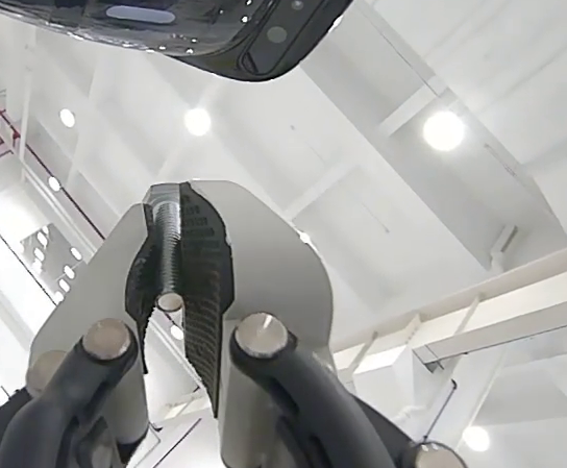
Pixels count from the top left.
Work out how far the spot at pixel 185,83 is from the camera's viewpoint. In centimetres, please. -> 432.3 centimetres
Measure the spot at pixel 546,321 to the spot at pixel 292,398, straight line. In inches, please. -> 123.3 inches
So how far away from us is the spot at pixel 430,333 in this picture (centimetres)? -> 361.9 centimetres
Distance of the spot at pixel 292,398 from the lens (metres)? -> 0.080 metres
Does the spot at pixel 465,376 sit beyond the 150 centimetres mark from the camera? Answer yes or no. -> yes
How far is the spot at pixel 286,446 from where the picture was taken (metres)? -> 0.082 metres
